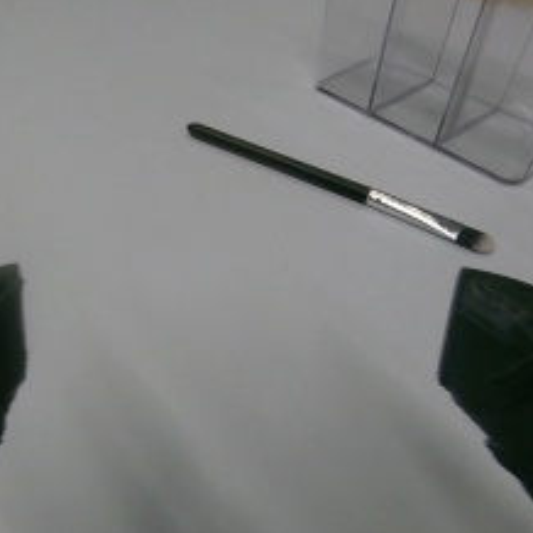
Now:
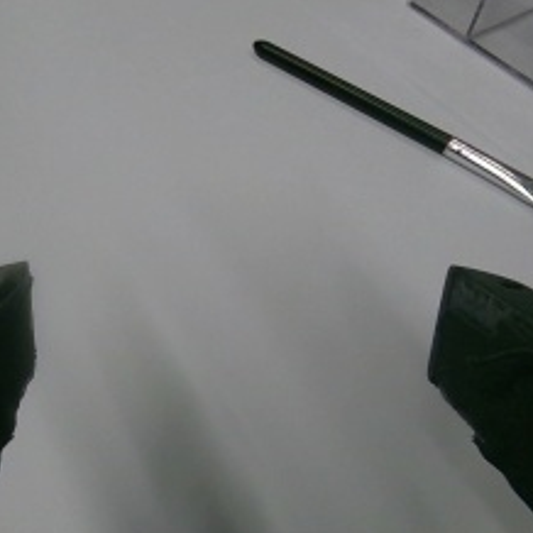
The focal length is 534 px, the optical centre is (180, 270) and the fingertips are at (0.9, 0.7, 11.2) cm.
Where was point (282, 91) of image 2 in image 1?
[217, 164]
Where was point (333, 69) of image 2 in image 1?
[261, 142]
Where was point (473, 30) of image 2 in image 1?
[372, 105]
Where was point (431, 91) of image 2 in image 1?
[346, 155]
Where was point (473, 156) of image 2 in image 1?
[391, 202]
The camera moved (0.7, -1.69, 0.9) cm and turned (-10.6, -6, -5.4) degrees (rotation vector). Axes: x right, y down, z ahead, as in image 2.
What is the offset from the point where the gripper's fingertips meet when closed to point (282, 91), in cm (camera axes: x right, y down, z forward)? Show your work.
Match in image 1: (217, 164)
Lens distortion: small
With the camera's turn undone = (217, 164) rotated by (10.6, 6, 5.4) degrees = (293, 61)
Parallax in y = 61 - 91 = -30 px
Pixels from centre = 61 - 270 = -209 px
Depth = (focal length · move down - pixels from centre · move ahead) / parallax = (534 · (-1.69) - (-209) · 0.9) / (-30) = (-902.46 - (-188.1)) / (-30) = -714.36 / (-30) = 23.8 cm
Right of the camera = (x - centre x) · depth / focal length = (282 - 180) · 23.8 / 534 = 4.5 cm
Down from the camera = (y - centre y) · depth / focal length = (91 - 270) · 23.8 / 534 = -8.0 cm
From the fingertips = (right, down, depth) - fingertips = (4.5, -8.0, 23.8) - (0.9, 0.7, 11.2) = (3.6, -8.7, 12.6) cm
Between the fingers? no
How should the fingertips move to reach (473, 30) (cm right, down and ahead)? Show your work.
Match in image 1: (372, 105)
Lens distortion: small
With the camera's turn undone = (372, 105) rotated by (10.6, 6, 5.4) degrees = (478, 2)
Parallax in y = 2 - 30 = -28 px
Pixels from centre = 2 - 270 = -268 px
Depth = (focal length · move down - pixels from centre · move ahead) / parallax = (534 · (-1.69) - (-268) · 0.9) / (-28) = (-902.46 - (-241.2)) / (-28) = -661.26 / (-28) = 23.6 cm
Right of the camera ≈ 13.1 cm
Down from the camera ≈ -10.7 cm
From the fingertips = (right, down, depth) - fingertips = (13.1, -10.7, 23.6) - (0.9, 0.7, 11.2) = (12.2, -11.4, 12.4) cm
Between the fingers? no
